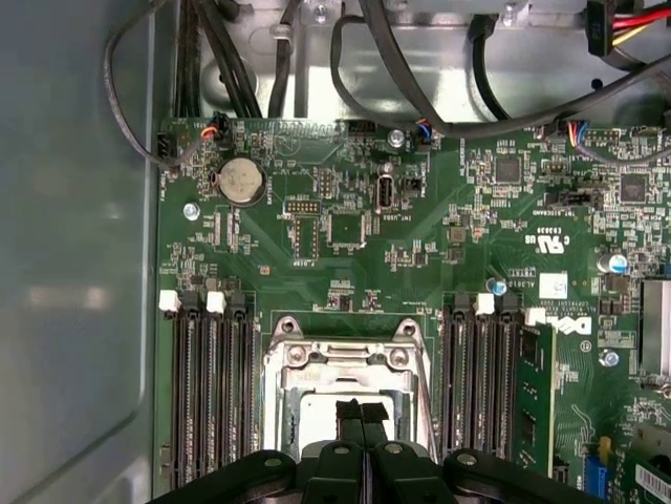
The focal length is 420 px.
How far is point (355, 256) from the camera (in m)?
0.192
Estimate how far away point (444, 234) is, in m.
0.191
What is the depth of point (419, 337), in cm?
19.0
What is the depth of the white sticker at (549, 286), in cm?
19.5
